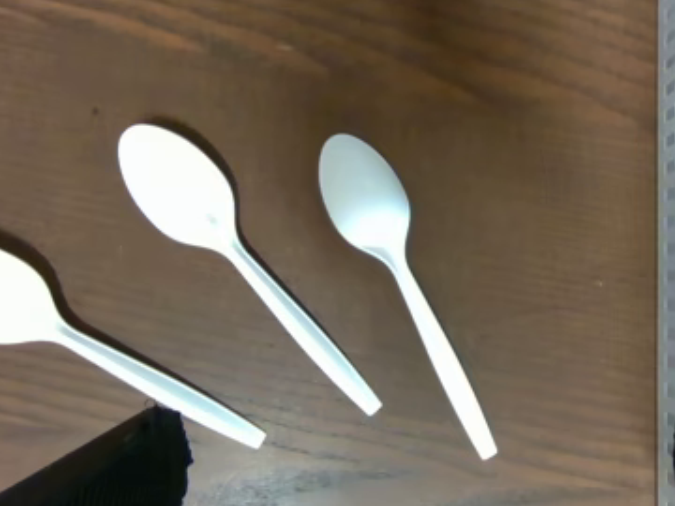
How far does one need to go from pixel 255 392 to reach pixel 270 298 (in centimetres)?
4.3

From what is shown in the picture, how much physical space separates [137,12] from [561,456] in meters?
0.30

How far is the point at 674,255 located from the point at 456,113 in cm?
12.6

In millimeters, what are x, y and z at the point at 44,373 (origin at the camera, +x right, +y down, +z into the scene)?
(-129, 53, 293)

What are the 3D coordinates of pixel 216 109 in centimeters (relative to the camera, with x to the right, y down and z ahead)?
(-5.7, -6.9, 30.1)

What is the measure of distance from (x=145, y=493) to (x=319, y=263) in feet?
0.67

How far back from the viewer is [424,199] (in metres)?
0.30

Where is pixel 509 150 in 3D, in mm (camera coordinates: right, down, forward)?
(86, -52, 296)

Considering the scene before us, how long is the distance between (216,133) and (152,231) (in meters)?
0.05

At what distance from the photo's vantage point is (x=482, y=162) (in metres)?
0.30

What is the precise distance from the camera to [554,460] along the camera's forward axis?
28.5 cm

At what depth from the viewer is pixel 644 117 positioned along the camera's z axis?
29.7 centimetres

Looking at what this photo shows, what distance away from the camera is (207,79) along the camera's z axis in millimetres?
302

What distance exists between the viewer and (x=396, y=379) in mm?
290

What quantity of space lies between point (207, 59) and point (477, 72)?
0.437ft

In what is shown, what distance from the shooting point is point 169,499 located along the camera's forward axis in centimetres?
10.1

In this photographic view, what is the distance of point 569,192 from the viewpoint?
0.29m

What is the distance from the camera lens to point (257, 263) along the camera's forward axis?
0.966 ft
